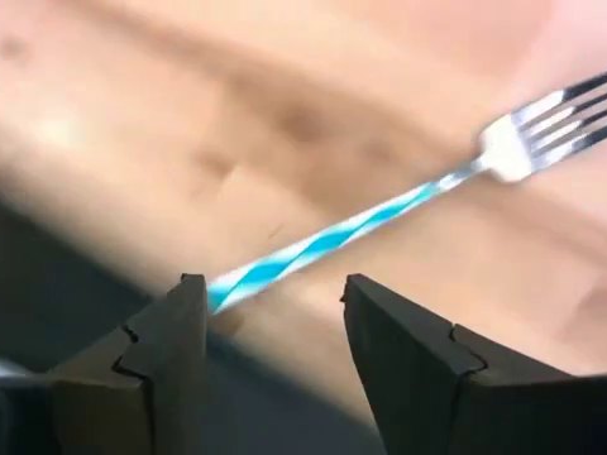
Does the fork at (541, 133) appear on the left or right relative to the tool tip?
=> right
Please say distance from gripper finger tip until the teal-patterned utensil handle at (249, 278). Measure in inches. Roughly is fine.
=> 4
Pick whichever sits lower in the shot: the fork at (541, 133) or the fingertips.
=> the fingertips
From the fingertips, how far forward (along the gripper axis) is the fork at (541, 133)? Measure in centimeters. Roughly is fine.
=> 9
